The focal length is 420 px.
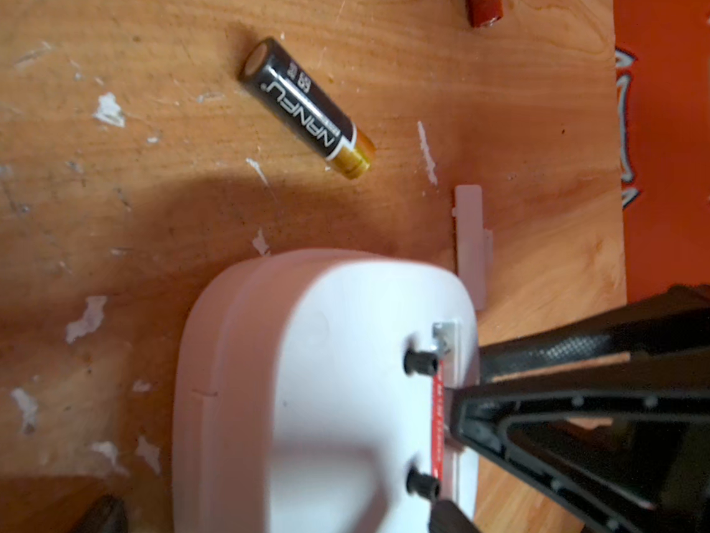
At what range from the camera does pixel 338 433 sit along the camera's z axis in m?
0.093

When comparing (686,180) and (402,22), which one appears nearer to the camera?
(402,22)

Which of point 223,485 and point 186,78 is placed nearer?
point 223,485

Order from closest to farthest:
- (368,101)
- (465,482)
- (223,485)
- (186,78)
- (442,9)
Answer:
(223,485) < (186,78) < (465,482) < (368,101) < (442,9)

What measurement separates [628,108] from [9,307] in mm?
618

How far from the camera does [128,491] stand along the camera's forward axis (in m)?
0.089

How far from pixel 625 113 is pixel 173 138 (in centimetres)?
57.3

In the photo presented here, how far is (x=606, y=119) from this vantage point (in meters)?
0.446

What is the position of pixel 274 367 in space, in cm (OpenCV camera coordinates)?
(-1.7, 1.9, 8.1)

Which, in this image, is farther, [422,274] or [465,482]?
[465,482]

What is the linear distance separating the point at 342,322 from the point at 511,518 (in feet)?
0.767

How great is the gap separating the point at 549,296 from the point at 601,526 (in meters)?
0.199

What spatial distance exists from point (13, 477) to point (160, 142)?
0.251ft

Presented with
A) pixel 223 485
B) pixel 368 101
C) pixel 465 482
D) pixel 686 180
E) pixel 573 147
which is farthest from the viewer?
pixel 686 180

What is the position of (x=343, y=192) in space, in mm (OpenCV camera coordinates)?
(-5, -24, 152)

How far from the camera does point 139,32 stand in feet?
0.311

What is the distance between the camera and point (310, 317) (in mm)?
88

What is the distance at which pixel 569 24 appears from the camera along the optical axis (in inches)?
14.12

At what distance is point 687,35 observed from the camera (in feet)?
1.654

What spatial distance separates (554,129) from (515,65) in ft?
0.245

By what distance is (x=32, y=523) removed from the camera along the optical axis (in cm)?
7.3

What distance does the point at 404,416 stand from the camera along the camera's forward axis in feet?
0.374

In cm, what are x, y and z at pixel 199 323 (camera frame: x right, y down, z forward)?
(-3.9, 1.3, 9.8)
